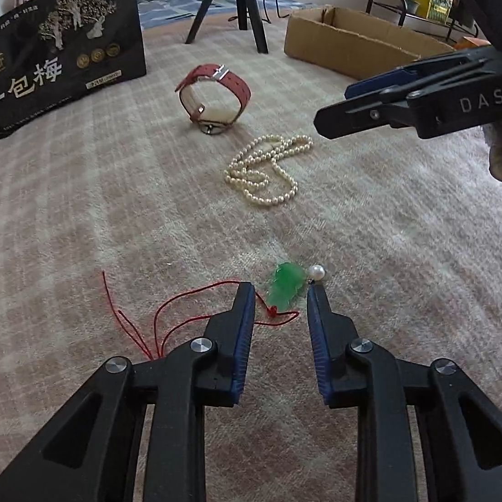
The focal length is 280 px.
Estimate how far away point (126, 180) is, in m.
0.184
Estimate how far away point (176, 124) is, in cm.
22.9
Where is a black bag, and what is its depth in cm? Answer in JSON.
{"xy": [76, 39], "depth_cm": 20.8}
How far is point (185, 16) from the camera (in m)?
0.534
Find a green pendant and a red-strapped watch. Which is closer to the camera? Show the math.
Green pendant: at (288, 279), depth ~ 15.5 cm
Red-strapped watch: at (212, 119), depth ~ 22.5 cm
Depths: 15.5 < 22.5
Answer: green pendant
